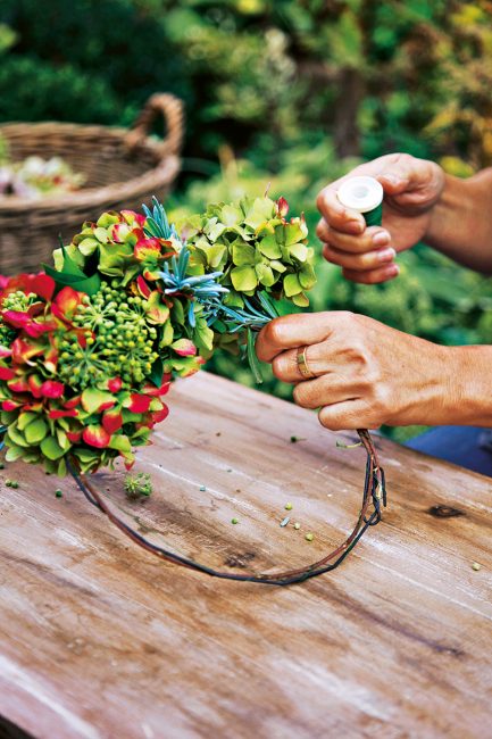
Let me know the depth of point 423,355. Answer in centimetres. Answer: Roughly 102.1 cm.
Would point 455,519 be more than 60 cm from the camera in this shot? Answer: Yep.
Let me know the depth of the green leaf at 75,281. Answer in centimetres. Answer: Roughly 89.9 cm.
